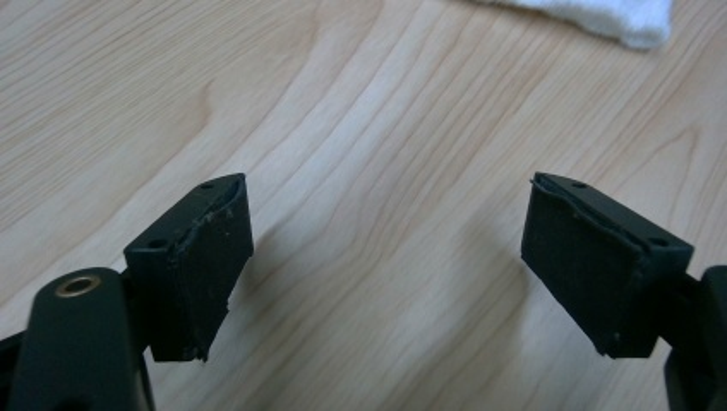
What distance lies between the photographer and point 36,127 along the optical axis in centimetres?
11.8

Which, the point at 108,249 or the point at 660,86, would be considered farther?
the point at 660,86

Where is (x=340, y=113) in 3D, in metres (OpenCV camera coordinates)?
(-0.008, -0.030, 0.123)

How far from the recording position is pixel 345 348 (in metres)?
0.095

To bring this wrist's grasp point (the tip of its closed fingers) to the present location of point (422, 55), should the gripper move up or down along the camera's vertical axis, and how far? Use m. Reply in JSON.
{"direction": "up", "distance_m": 0.056}

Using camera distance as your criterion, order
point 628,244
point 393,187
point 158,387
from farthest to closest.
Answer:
1. point 393,187
2. point 158,387
3. point 628,244

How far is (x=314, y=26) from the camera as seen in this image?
0.456ft

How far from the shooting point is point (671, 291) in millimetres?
64

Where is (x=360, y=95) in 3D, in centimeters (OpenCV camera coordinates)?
(-0.1, -3.8, 12.7)

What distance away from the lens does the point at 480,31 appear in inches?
5.53

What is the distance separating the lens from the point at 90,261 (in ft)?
0.334

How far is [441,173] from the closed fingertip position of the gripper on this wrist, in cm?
1.9

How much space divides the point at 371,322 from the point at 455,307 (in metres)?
0.023

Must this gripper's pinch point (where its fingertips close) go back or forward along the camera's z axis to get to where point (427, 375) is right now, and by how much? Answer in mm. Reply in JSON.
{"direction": "back", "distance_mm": 19}

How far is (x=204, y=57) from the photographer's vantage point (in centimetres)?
13.2

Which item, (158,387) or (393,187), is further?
(393,187)

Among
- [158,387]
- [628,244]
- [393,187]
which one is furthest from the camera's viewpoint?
[393,187]

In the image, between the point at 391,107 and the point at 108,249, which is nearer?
the point at 108,249

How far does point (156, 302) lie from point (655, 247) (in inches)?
3.32

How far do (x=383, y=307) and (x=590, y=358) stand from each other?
0.180ft

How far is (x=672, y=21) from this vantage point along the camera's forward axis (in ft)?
0.478

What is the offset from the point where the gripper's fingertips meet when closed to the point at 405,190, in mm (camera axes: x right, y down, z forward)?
(3, -6, 1)

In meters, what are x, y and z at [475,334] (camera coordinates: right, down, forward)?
(0.029, 0.034, 0.097)

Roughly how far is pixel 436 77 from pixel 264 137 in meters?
0.063

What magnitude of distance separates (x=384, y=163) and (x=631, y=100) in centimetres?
9.1

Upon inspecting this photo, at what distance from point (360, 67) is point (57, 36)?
0.363 ft

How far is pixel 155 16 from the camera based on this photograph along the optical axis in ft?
0.456
